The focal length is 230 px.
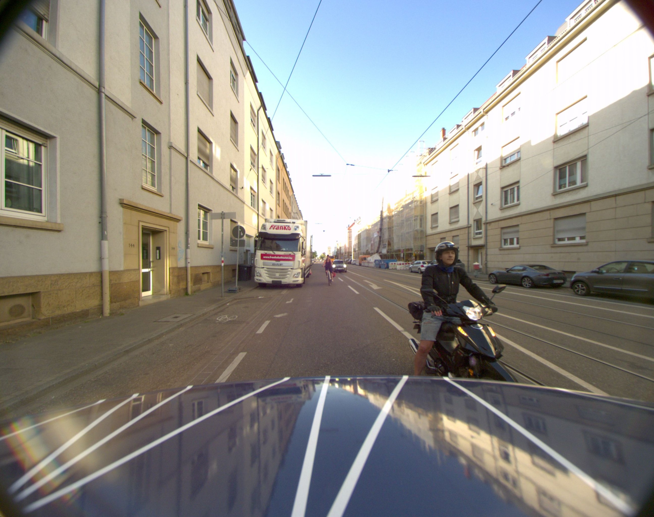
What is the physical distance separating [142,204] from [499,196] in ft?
75.7

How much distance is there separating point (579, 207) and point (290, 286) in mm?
16690

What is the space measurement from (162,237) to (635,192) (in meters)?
20.2

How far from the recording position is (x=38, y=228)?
4.48m

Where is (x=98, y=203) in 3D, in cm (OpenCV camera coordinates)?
(-538, -135, 537)

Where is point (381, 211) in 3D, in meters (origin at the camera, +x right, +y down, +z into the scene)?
(10.48, -9.60, 44.89)

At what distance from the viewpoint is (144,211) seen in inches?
270

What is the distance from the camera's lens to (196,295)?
9.74 meters

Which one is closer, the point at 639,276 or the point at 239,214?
the point at 639,276

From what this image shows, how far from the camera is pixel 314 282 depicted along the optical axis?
652 inches

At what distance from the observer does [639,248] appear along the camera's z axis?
10518 mm

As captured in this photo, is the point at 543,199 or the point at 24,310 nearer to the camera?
the point at 24,310

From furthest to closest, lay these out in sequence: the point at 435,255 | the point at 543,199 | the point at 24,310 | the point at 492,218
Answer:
1. the point at 435,255
2. the point at 492,218
3. the point at 543,199
4. the point at 24,310

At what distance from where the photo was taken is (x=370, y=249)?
5725 cm

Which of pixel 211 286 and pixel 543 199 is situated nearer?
pixel 211 286

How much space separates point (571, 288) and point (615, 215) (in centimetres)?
518

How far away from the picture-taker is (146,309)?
22.9ft

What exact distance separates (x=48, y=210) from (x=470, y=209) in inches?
1043

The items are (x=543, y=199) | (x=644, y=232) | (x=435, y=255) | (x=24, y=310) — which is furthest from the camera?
(x=435, y=255)

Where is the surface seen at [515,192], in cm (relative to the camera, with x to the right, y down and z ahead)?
(1424, -521, 1746)

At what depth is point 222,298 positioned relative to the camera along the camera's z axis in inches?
364

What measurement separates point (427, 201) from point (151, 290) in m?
31.6

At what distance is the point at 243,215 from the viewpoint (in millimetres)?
16166
